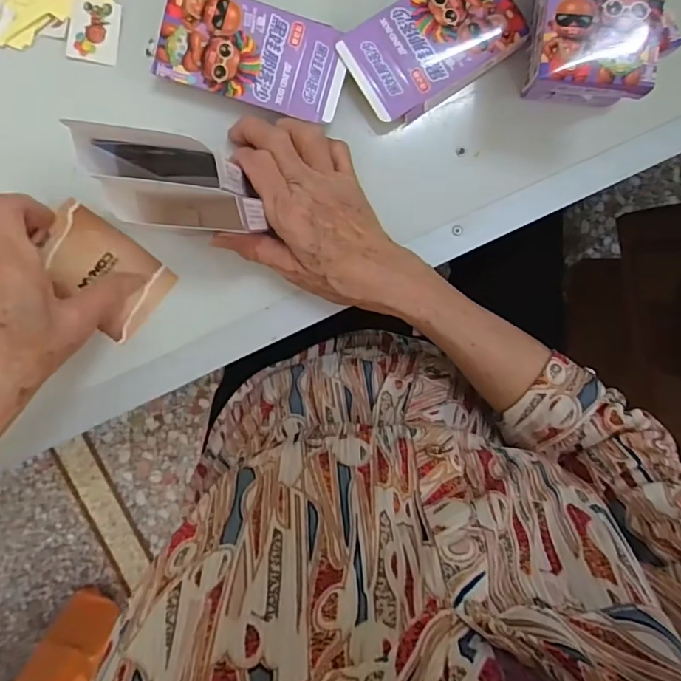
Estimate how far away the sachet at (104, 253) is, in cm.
35.1
